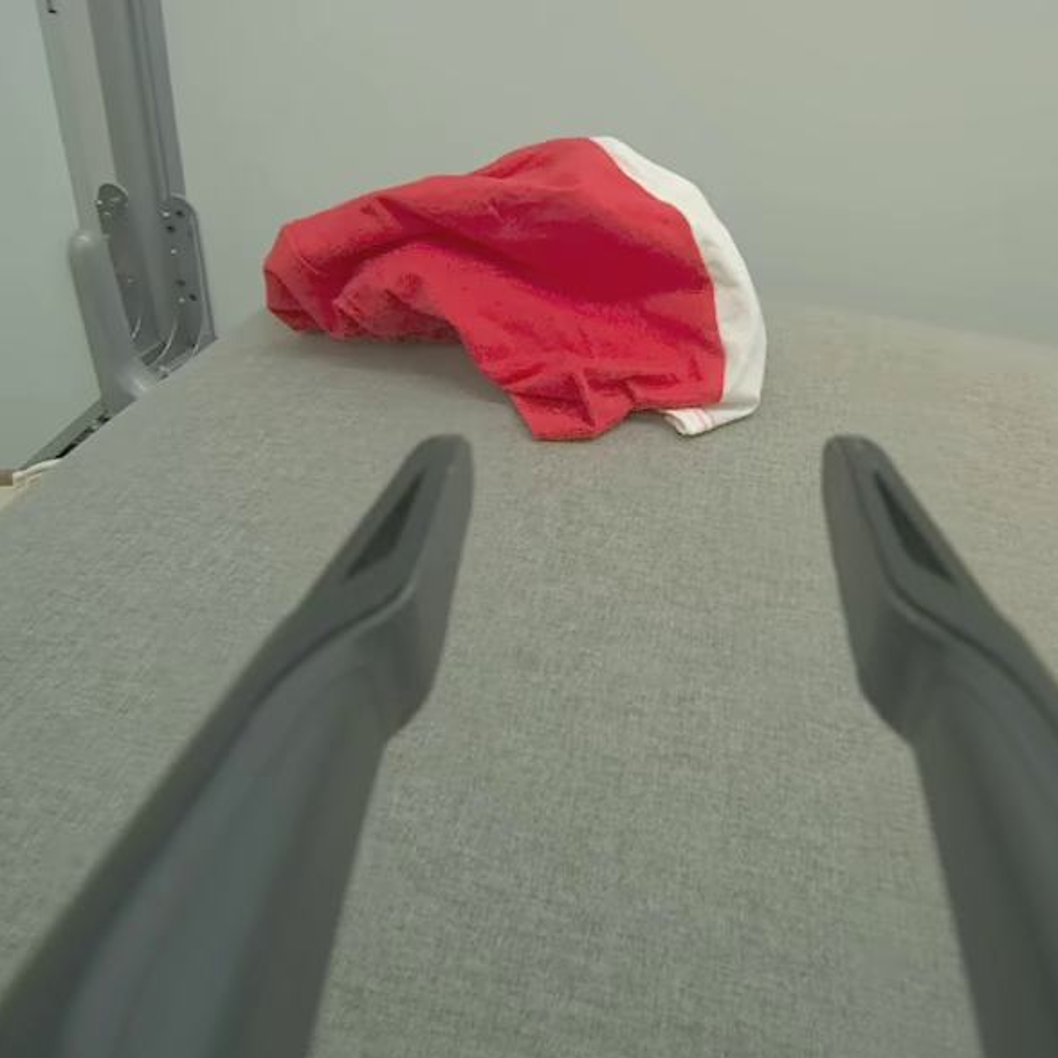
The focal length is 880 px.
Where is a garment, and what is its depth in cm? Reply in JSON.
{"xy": [550, 258], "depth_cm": 39.2}
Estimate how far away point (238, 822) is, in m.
0.061
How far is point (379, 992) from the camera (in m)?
0.197
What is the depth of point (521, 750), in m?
0.244
